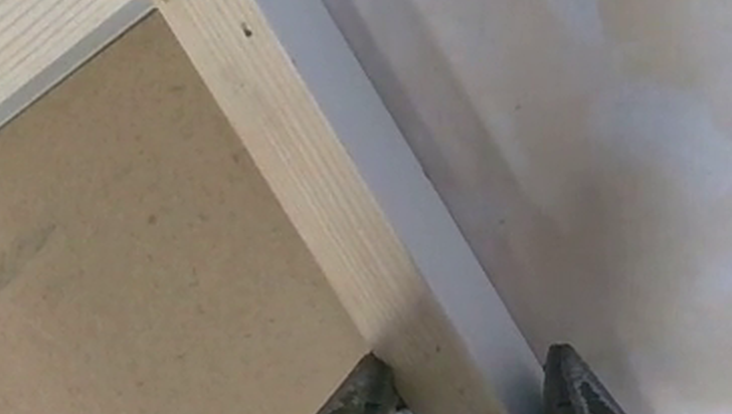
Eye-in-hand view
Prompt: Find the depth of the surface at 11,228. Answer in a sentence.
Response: The range from the camera to the surface at 11,228 is 7.0 in.

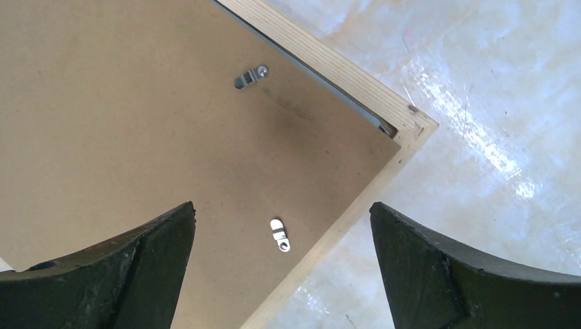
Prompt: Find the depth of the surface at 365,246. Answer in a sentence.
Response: The range from the camera to the surface at 365,246 is 8.0 in.

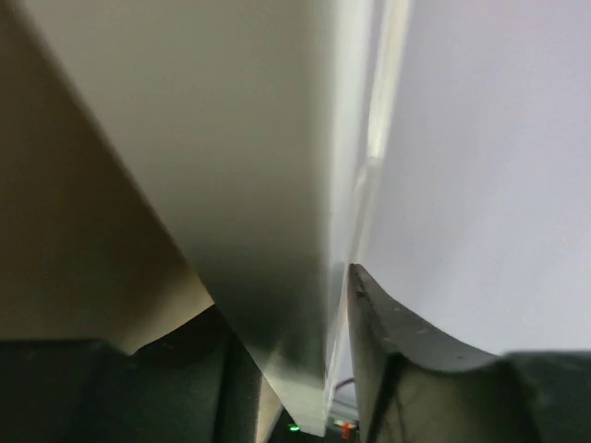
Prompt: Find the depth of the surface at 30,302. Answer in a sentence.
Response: The range from the camera to the surface at 30,302 is 3.0 in.

